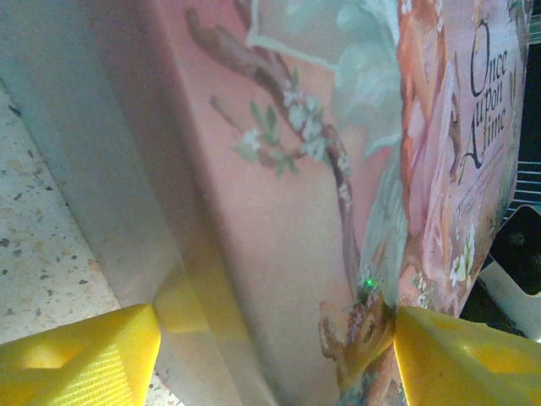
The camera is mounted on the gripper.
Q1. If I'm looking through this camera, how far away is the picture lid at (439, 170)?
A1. 10.5 centimeters

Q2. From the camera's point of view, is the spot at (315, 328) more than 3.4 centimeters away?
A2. Yep

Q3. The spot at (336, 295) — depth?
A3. 6.9 centimeters

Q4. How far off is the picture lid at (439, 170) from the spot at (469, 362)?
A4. 6.2 centimeters

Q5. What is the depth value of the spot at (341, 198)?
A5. 6.6 centimeters

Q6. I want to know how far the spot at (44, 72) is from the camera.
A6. 7.0 centimeters

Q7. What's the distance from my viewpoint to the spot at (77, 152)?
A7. 7.8 centimeters

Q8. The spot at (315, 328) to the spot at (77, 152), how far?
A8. 6.8 centimeters

